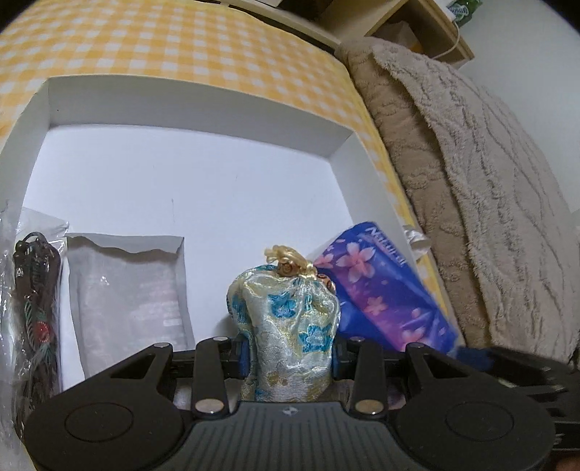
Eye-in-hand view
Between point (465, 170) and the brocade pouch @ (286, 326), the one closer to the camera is the brocade pouch @ (286, 326).
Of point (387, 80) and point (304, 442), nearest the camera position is point (304, 442).
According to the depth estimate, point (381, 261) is 17 cm from the camera.
